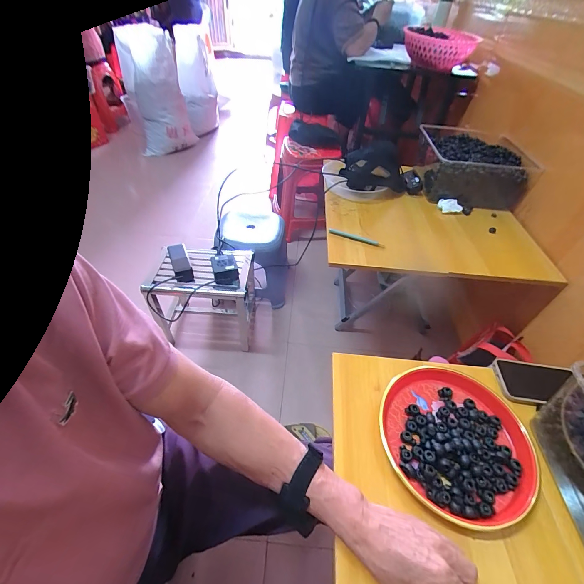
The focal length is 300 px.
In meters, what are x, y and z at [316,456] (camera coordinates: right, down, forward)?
(0.030, 0.202, 0.368)

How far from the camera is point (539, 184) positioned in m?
0.784

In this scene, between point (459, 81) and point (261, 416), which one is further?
point (459, 81)

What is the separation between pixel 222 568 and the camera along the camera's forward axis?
70.2 cm

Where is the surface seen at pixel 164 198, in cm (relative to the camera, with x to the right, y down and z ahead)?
(-70.8, -51.7, 166.1)

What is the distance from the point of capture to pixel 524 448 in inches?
16.95

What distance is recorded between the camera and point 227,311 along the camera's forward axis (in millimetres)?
1076

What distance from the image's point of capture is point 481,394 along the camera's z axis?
0.486m

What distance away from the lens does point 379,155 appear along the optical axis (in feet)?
3.122

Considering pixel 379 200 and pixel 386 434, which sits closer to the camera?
pixel 386 434

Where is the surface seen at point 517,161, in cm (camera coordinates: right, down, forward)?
(61.8, -35.8, 82.2)

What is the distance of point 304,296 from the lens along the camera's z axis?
4.009 feet

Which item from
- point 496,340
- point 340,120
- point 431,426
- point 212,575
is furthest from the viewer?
point 340,120

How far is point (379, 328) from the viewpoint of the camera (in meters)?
1.150

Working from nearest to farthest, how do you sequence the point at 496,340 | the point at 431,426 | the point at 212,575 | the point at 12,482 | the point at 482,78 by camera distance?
the point at 12,482 → the point at 431,426 → the point at 212,575 → the point at 496,340 → the point at 482,78

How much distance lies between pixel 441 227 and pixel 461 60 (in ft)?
1.732

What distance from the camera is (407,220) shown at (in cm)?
85.3

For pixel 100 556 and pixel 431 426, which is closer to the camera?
pixel 100 556

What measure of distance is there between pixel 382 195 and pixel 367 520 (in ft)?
2.529

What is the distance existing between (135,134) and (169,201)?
0.344 metres

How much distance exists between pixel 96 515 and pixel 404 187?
967 mm

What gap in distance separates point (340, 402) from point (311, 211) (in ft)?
4.250

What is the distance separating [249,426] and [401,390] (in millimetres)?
281
